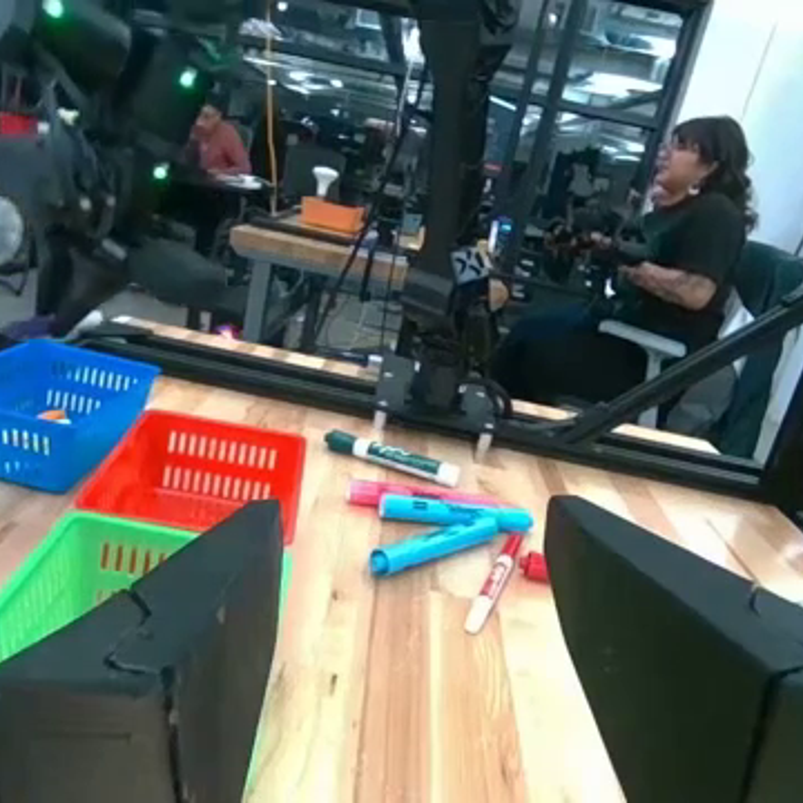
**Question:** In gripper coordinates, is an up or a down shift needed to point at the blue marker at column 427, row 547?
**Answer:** Down

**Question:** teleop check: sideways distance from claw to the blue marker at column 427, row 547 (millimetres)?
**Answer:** Right 37mm

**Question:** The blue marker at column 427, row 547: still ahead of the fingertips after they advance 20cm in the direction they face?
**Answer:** Yes

